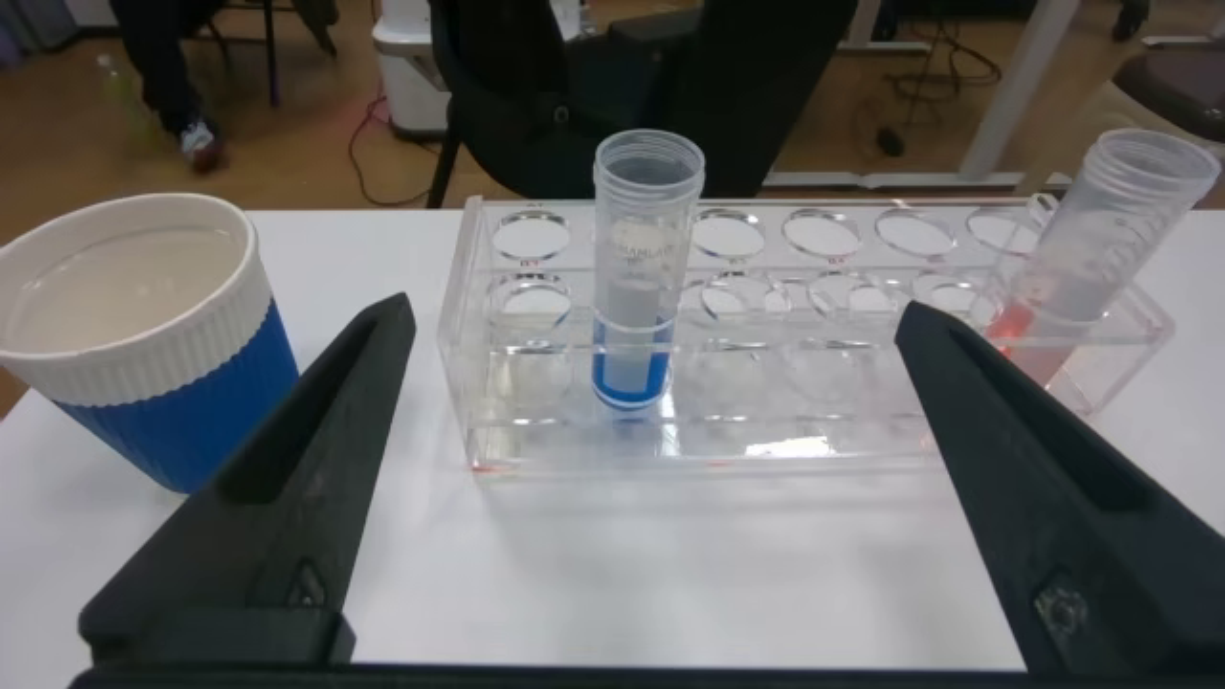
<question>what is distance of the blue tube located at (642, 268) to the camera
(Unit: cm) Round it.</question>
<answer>Approx. 18 cm</answer>
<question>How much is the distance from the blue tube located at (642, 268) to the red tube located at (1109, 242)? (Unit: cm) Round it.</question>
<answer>Approx. 14 cm</answer>
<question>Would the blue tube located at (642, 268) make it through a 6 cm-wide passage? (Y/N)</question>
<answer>Y</answer>
